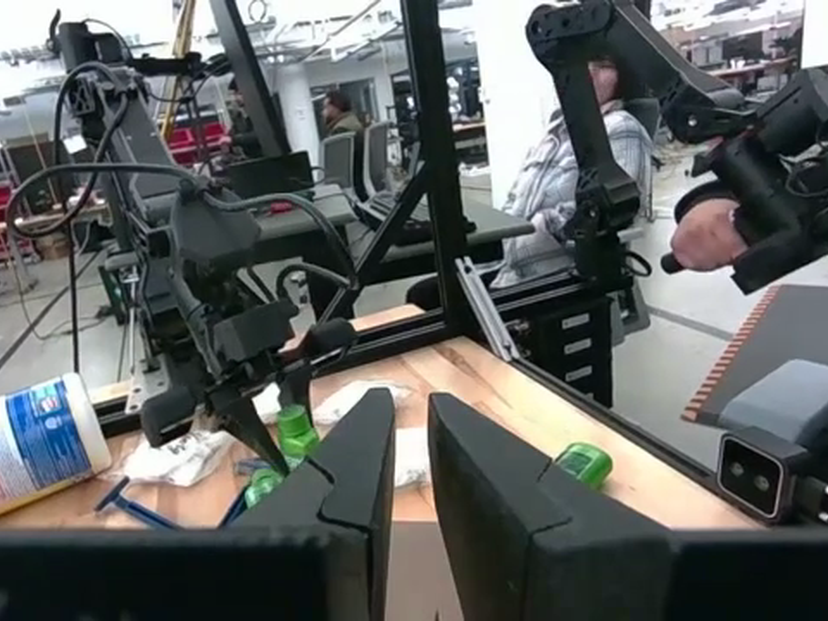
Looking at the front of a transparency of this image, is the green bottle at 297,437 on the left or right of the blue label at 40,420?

right

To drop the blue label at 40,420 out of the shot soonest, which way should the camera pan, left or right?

right

